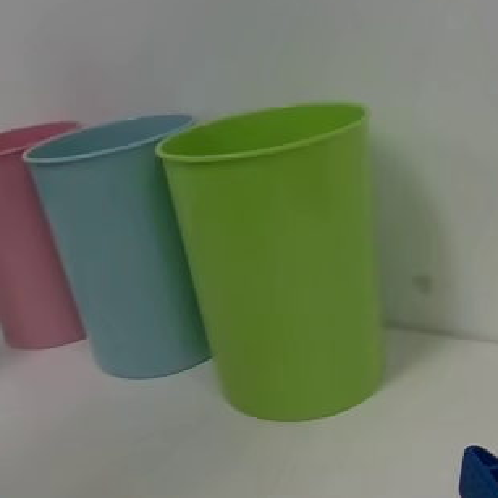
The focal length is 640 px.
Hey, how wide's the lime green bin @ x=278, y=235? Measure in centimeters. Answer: 14.1 cm wide.
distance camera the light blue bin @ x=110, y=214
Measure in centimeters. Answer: Roughly 54.0 cm from the viewpoint.
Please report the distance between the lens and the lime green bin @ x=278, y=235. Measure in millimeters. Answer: That's 442 mm.
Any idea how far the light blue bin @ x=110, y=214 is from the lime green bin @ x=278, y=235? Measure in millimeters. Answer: Estimated: 168 mm.
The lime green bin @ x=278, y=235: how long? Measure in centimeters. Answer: 26.6 cm or so.
